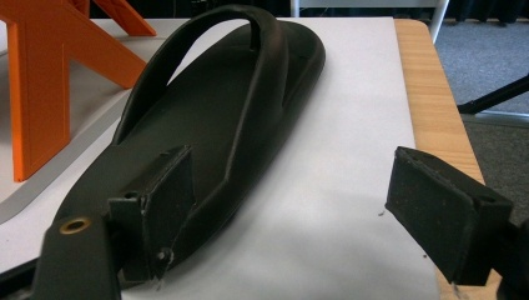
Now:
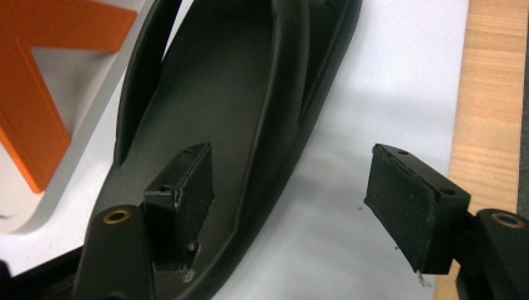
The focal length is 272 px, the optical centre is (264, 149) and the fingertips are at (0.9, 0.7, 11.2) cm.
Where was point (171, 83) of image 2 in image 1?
[168, 102]
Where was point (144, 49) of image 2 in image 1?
[155, 64]
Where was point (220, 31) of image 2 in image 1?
[216, 73]
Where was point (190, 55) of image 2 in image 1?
[190, 84]
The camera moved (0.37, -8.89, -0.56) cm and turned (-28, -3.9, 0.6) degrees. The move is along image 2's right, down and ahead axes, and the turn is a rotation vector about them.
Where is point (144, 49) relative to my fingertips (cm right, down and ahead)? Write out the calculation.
Same point in image 1: (155, 64)
Lens distortion: small
Without the rotation = (155, 64) rotated by (28, 3.9, -0.6) degrees = (141, -118)
Parallax in y = -118 - 49 = -167 px
Pixels from centre = -118 - 149 = -267 px
Depth = (focal length × move down - pixels from centre × move ahead) / parallax = (272 × (-8.89) - (-267) × (-0.56)) / (-167) = (-2418.08 - 149.52) / (-167) = -2567.6 / (-167) = 15.4 cm
Right of the camera = (x - centre x) × depth / focal length = (144 - 264) × 15.4 / 272 = -6.8 cm
Down from the camera = (y - centre y) × depth / focal length = (49 - 149) × 15.4 / 272 = -5.7 cm
Offset = (right, down, depth) - fingertips = (-6.8, -5.7, 15.4) - (0.9, 0.7, 11.2) = (-7.7, -6.4, 4.2) cm
Between the fingers? no
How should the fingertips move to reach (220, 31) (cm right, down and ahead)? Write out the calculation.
Same point in image 1: (216, 73)
Lens distortion: small
Without the rotation = (216, 73) rotated by (28, 3.9, -0.6) degrees = (221, -107)
Parallax in y = -107 - 31 = -138 px
Pixels from centre = -107 - 149 = -256 px
Depth = (focal length × move down - pixels from centre × move ahead) / parallax = (272 × (-8.89) - (-256) × (-0.56)) / (-138) = (-2418.08 - 143.36) / (-138) = -2561.44 / (-138) = 18.6 cm
Right of the camera = (x - centre x) × depth / focal length = (220 - 264) × 18.6 / 272 = -3.0 cm
Down from the camera = (y - centre y) × depth / focal length = (31 - 149) × 18.6 / 272 = -8.1 cm
Offset = (right, down, depth) - fingertips = (-3.0, -8.1, 18.6) - (0.9, 0.7, 11.2) = (-3.9, -8.8, 7.4) cm
Between the fingers? no
